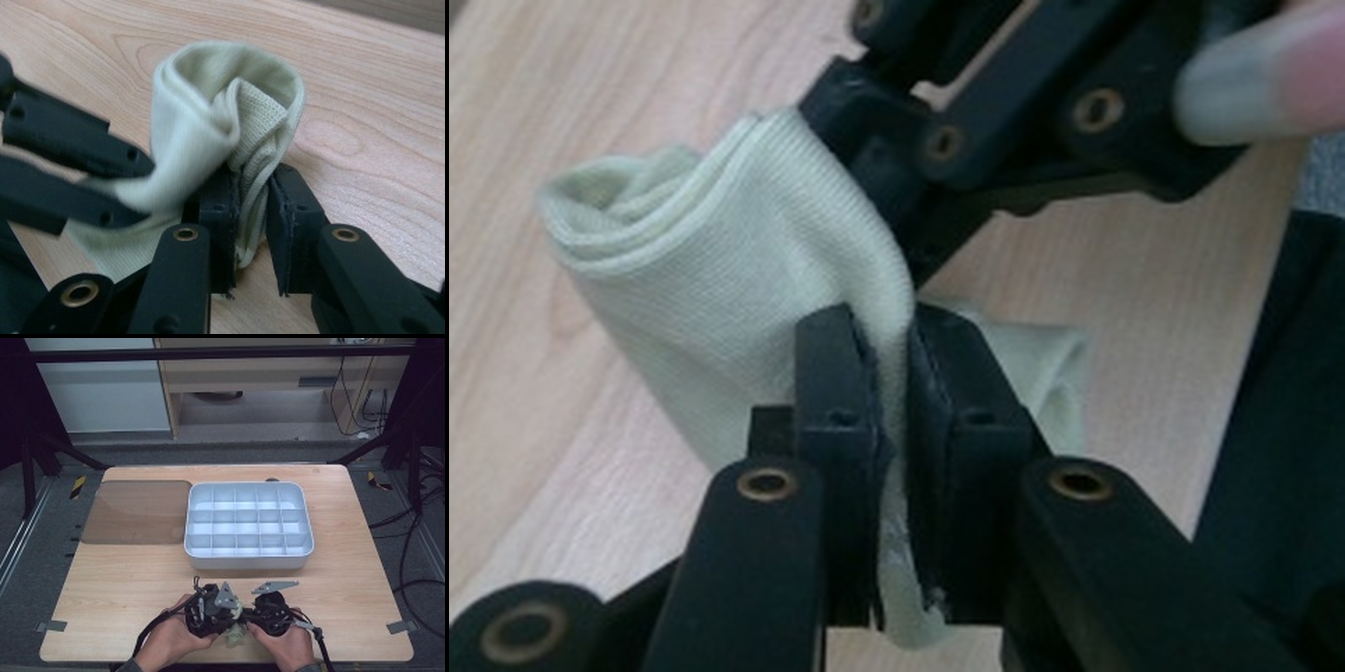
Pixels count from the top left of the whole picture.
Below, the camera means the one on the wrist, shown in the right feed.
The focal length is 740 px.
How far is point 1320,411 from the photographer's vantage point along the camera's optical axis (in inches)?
9.05

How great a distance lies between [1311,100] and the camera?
7.6 cm

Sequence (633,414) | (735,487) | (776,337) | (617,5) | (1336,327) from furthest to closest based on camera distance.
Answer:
(1336,327) > (617,5) > (633,414) > (776,337) > (735,487)

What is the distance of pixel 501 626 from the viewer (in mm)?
54

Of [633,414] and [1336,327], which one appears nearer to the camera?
[633,414]

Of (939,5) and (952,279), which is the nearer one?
(939,5)

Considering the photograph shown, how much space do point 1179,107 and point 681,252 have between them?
0.193 feet

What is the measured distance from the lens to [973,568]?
79 mm

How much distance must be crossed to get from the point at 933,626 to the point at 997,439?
36mm

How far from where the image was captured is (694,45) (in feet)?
0.537

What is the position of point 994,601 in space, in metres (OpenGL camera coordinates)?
(0.010, -0.028, -0.081)

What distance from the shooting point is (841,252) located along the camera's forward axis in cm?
8.8

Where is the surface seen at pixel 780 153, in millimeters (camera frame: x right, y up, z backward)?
(-13, 20, -82)

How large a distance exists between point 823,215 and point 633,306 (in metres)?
0.025

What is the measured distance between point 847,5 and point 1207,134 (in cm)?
11.1

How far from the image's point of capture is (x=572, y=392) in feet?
0.465

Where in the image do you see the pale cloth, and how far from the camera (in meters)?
[743, 269], 0.082 meters

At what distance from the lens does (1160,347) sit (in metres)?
0.161
